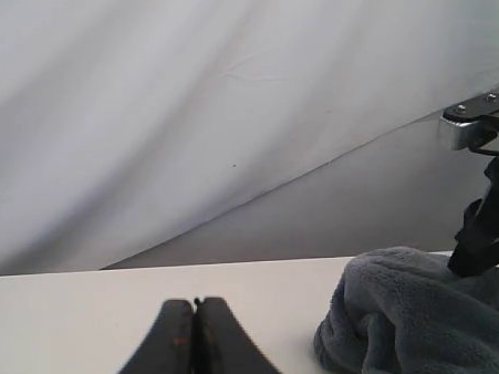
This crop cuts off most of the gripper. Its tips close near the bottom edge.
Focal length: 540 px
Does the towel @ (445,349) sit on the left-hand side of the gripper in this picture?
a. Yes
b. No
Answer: b.
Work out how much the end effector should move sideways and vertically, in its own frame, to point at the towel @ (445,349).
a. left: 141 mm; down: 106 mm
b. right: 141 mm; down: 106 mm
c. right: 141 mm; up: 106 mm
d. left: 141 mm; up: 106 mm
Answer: b.
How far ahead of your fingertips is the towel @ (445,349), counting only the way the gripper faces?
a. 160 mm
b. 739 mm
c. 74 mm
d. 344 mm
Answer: a.
